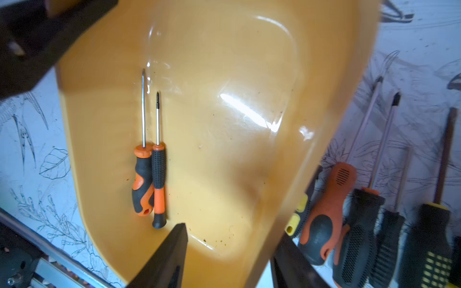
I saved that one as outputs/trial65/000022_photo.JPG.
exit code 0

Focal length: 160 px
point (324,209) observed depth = 16.2 cm.
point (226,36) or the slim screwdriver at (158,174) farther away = The slim screwdriver at (158,174).
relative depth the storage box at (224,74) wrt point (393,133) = -4.8 cm.
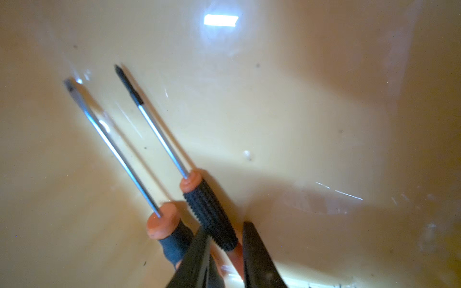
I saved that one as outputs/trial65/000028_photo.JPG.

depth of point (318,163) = 7.2 cm.
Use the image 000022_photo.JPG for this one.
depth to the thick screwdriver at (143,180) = 17.0 cm.
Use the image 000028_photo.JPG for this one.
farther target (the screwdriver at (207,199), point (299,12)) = The screwdriver at (207,199).
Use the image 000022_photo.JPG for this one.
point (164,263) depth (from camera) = 6.7 cm.
